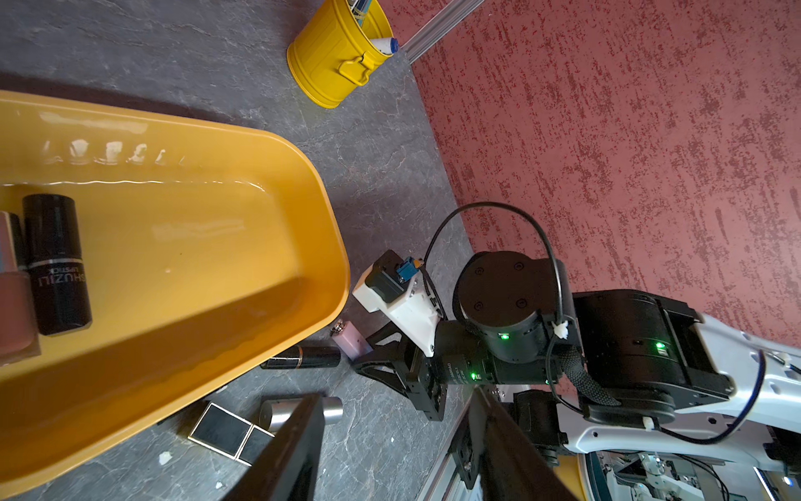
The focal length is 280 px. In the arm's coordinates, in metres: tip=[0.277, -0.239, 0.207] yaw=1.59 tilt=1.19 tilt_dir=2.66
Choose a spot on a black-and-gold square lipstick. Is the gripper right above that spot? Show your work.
Black-and-gold square lipstick: pixel (225, 429)
Where the gripper would land: (192, 408)
Error right in the image ≈ 0.018 m
Error up in the image ≈ -0.012 m
Image right, in the arm's axes = (cos(yaw), sin(yaw)) = (cos(1.59), sin(1.59)) = (-0.019, 1.000)
Image up, in the arm's axes = (-sin(yaw), cos(yaw)) = (-1.000, -0.019)
Move = error right * image right + error up * image up = 0.018 * (-0.019, 1.000) + (-0.012) * (-1.000, -0.019) = (0.012, 0.018) m
New position = tip + move = (0.277, -0.239) + (0.012, 0.018) = (0.289, -0.221) m
Distance to move = sqrt(0.012^2 + 0.018^2) = 0.022 m
Lined up (within 0.02 m)? 0.022 >= 0.02, so no
